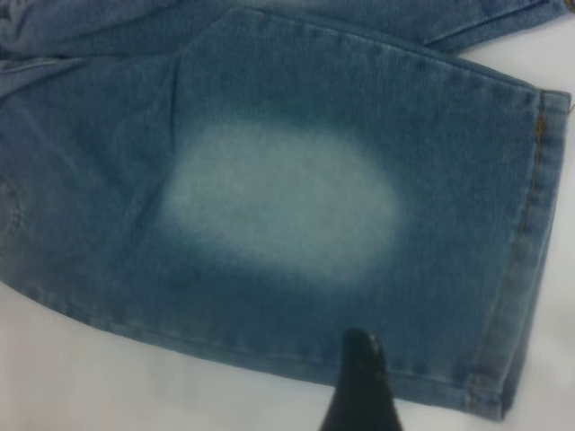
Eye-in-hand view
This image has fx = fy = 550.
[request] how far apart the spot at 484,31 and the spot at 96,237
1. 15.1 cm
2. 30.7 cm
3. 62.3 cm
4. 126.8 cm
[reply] 2.
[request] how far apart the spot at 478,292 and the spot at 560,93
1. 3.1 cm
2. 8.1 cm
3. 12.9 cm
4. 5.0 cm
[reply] 3.
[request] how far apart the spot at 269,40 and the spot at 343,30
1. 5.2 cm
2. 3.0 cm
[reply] 1.
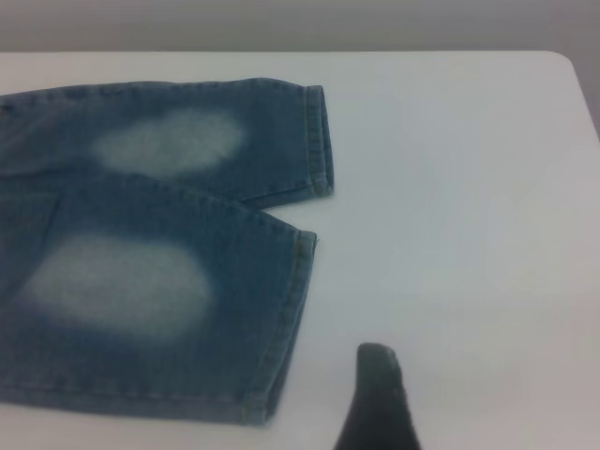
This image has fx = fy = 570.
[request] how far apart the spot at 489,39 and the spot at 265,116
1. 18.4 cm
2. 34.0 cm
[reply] 2.
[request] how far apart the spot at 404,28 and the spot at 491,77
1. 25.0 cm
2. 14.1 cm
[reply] 2.
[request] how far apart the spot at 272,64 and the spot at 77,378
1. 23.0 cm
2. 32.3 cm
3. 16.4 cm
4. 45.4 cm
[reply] 4.
